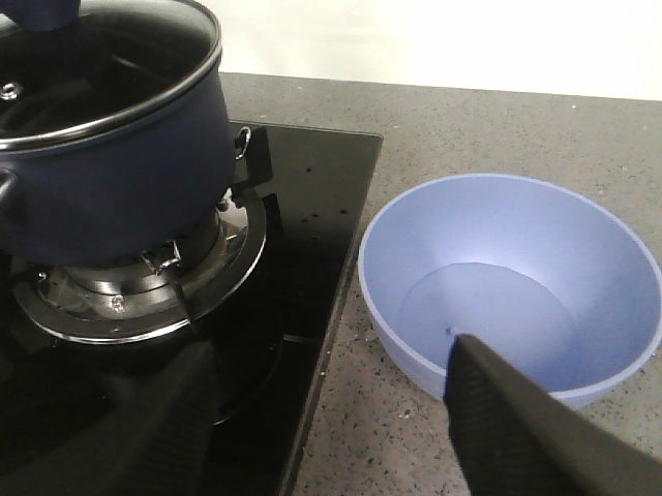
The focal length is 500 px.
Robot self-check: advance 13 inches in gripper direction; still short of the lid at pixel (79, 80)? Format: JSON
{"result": false}
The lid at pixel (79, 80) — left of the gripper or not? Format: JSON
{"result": true}
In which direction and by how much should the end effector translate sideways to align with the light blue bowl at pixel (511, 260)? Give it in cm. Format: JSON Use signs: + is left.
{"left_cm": -12}
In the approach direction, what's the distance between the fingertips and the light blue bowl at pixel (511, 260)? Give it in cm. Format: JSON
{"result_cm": 21}
